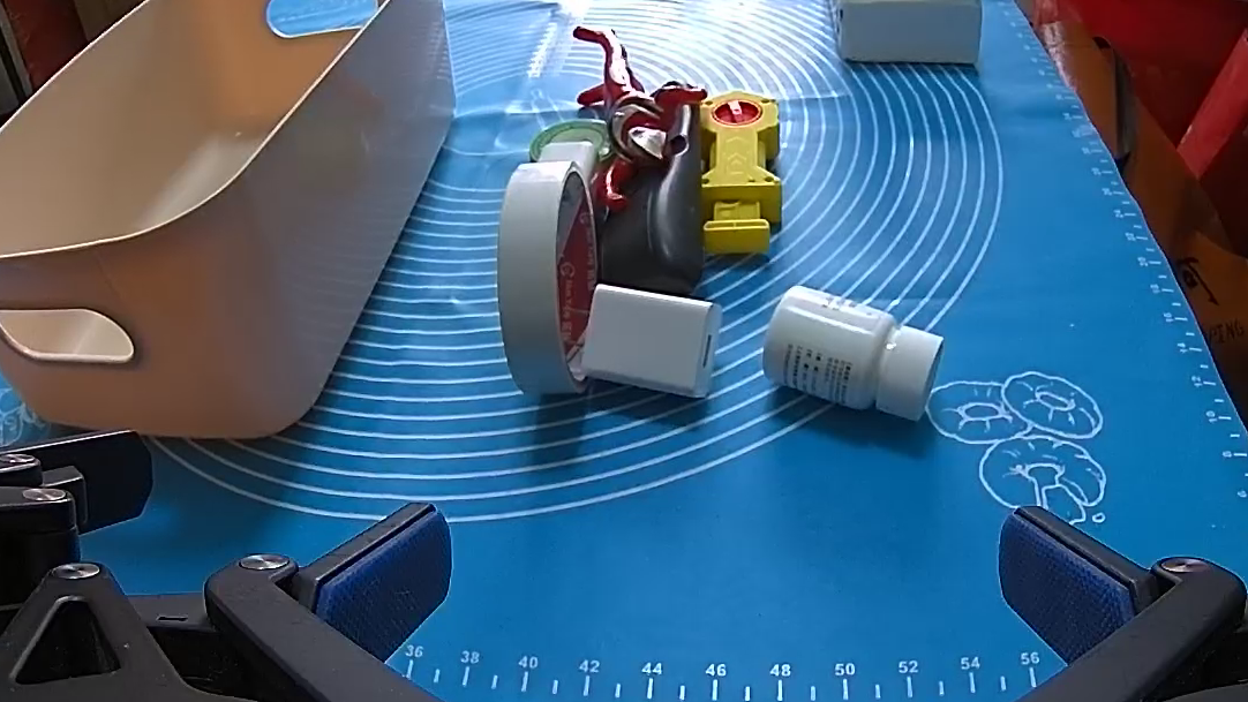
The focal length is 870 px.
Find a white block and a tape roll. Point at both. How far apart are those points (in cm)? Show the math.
White block: pixel (655, 341), depth ≈ 30.9 cm
Tape roll: pixel (546, 253), depth ≈ 27.9 cm
Gap in the image plane ≈ 4.5 cm
Depth gap = 30.9 − 27.9 = 3.0 cm
Straight-line distance = √(gap in the image plane² + depth gap²) = √(4.5² + 3.0²) = 5.4 cm
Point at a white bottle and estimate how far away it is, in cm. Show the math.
Position in the image: (841, 352)
Opposite edges: (768, 328), (932, 380)
Span in pixels = √((932 − 768)² + (380 − 328)²) = 172 px
True span ≈ 6.1 cm
Distance from the camera = focal length × true span ÷ span in pixels = 870 × 6.1 ÷ 172 = 30.9 cm
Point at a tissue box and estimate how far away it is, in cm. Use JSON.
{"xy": [886, 14], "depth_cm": 50.2}
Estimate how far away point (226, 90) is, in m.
0.474
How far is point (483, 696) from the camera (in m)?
0.238
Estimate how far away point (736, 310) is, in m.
0.362
